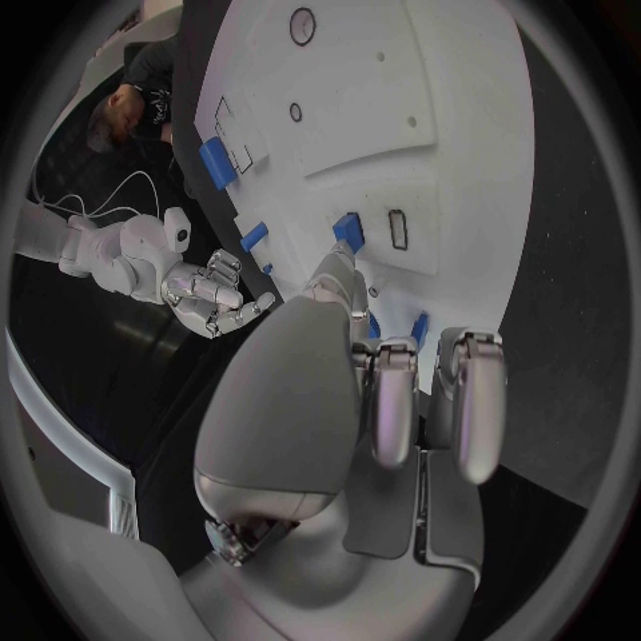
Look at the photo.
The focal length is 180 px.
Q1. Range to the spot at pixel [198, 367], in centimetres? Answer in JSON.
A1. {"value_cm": 113.2}

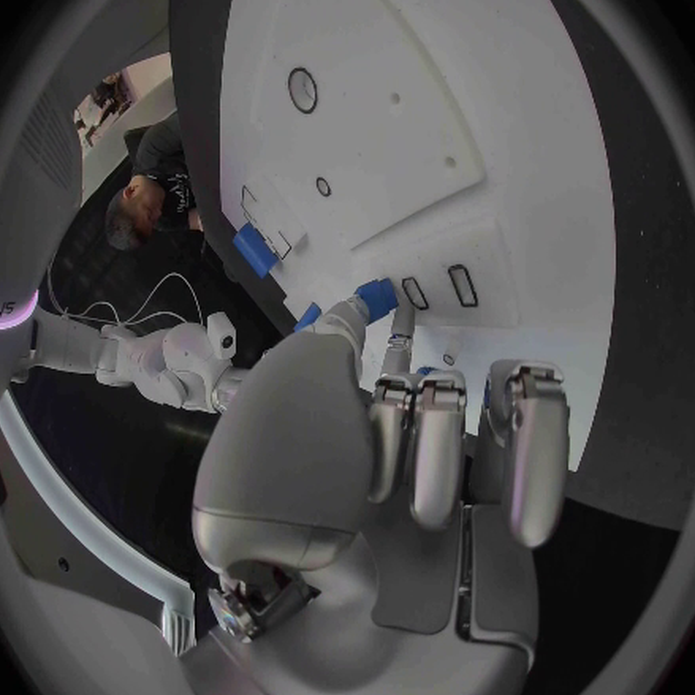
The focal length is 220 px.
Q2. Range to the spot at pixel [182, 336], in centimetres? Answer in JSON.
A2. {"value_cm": 24.8}

